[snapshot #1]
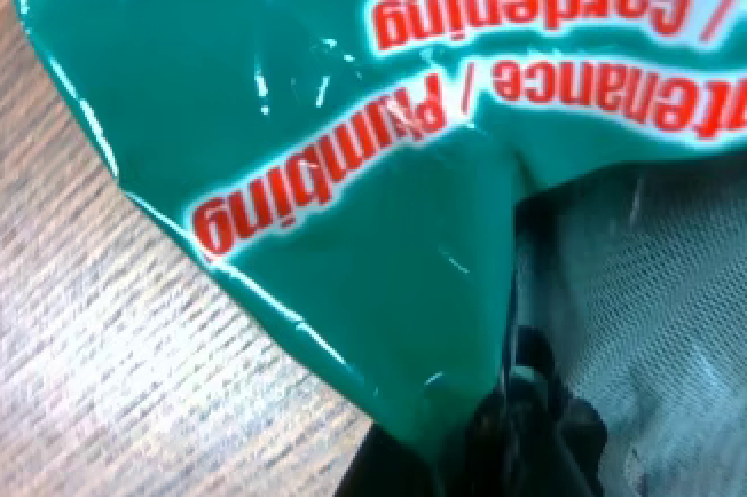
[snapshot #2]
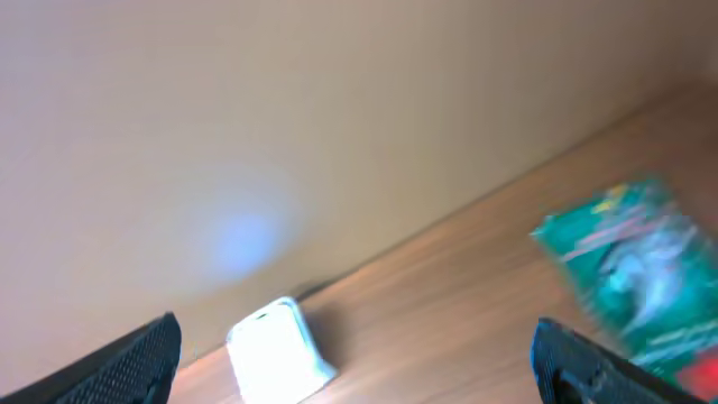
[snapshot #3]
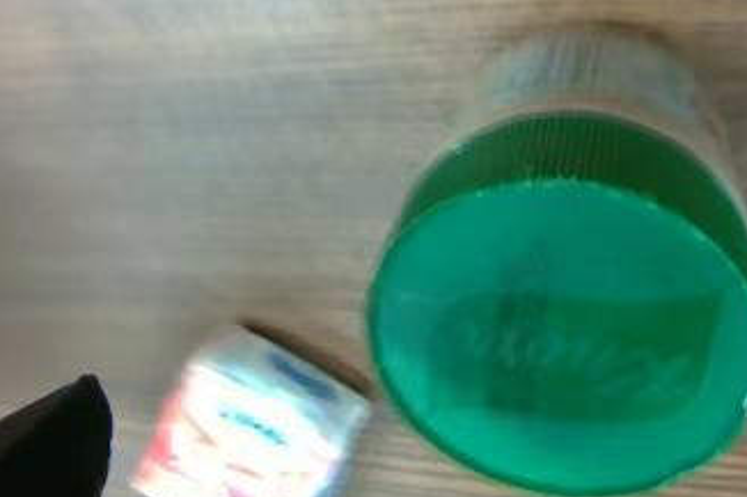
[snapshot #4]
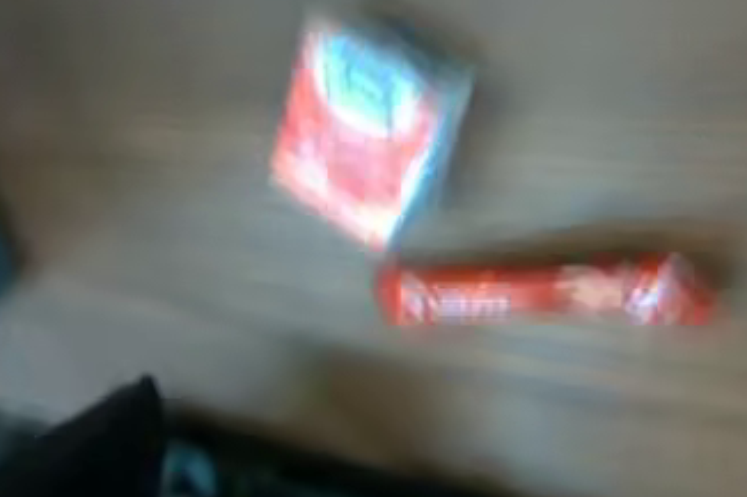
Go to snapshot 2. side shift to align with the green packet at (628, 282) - right by 30.9 centimeters
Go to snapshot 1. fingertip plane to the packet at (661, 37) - 1.2 centimeters
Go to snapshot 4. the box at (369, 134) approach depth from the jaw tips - 16.1 centimeters
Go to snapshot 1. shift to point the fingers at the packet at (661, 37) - right by 2.3 centimeters, then up by 4.7 centimeters
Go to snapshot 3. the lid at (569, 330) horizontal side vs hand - right
